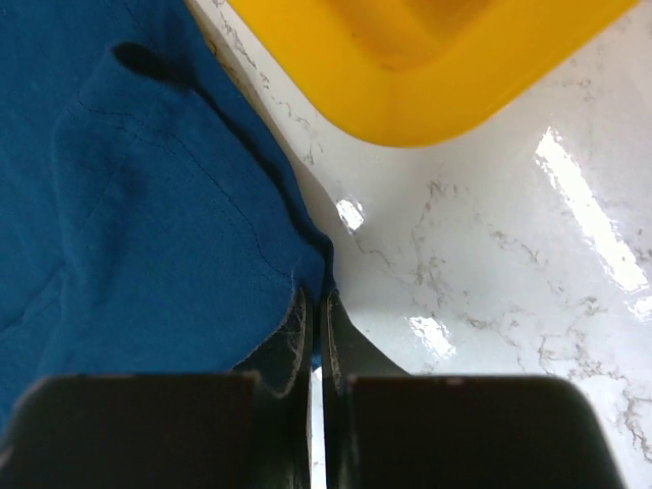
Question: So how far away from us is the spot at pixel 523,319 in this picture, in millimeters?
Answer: 129 mm

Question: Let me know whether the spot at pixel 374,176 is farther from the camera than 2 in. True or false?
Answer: True

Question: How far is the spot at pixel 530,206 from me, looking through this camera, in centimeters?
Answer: 11.5 cm

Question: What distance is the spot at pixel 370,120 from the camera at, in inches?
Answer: 2.4 in

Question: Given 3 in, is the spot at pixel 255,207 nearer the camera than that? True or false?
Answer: False

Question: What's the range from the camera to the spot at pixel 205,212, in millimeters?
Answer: 153 mm

